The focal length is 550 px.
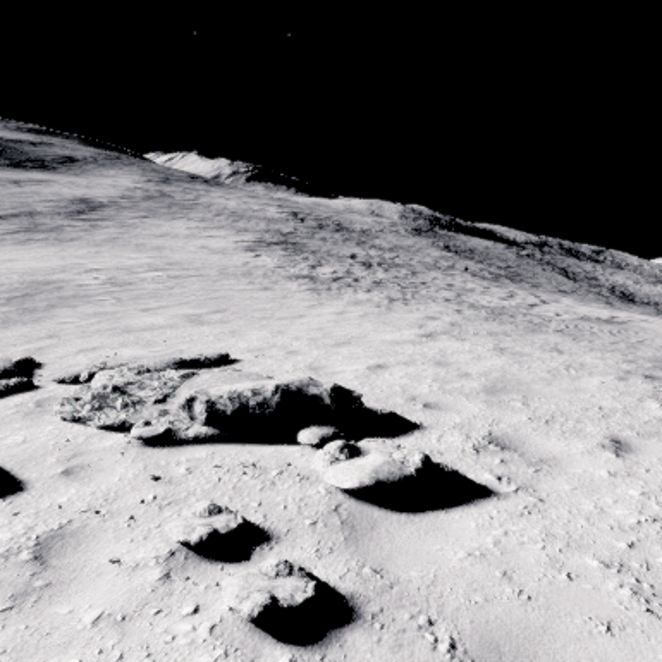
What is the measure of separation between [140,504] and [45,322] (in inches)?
451

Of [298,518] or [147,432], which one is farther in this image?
[147,432]

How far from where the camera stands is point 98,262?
1091 inches

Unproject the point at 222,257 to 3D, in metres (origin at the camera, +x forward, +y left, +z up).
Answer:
(34.32, 7.01, 4.79)

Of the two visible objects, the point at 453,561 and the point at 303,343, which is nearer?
the point at 453,561

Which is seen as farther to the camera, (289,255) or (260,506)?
(289,255)

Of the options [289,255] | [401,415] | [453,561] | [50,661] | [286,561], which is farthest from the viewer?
[289,255]

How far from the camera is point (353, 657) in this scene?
2903 mm

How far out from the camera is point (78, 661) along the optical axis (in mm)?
2844

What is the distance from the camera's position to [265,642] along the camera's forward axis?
300 centimetres

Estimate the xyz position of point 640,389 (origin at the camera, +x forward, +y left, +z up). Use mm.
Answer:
(8151, -4279, -780)

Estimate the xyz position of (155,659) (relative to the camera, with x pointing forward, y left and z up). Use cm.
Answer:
(287, 91, -167)

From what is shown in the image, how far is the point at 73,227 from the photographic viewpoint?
3916 centimetres

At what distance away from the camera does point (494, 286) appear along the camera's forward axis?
40.6 metres

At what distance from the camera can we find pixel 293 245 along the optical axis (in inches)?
1888

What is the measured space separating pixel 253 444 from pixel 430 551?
2.50 metres

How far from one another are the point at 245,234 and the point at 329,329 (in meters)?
38.0

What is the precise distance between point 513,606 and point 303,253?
40496 mm

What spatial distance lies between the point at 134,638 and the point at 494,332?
1200 cm

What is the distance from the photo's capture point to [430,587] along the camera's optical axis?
3.47 metres

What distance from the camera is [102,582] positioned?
3.50 metres

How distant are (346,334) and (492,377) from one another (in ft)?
15.5

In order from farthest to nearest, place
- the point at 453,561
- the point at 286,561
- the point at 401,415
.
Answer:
the point at 401,415, the point at 453,561, the point at 286,561
